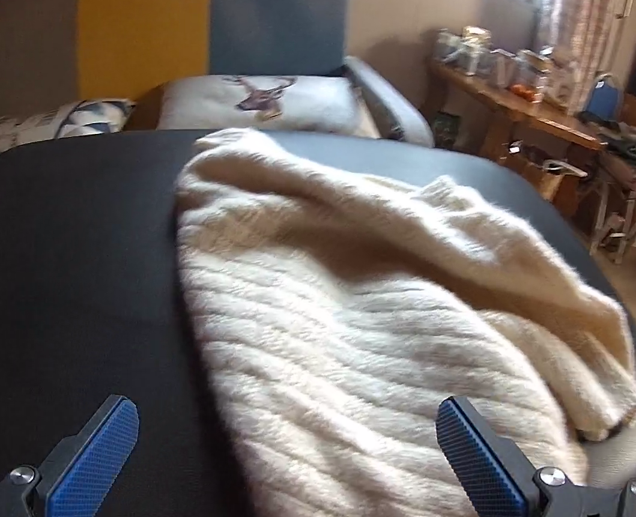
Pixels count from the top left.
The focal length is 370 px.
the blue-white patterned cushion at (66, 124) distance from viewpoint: 683 mm
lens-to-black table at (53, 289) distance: 259 mm
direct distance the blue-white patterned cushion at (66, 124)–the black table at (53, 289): 657 mm
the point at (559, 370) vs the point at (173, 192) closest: The point at (559, 370)
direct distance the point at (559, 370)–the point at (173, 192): 397 mm
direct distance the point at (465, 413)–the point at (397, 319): 139 mm
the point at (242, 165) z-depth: 326 mm
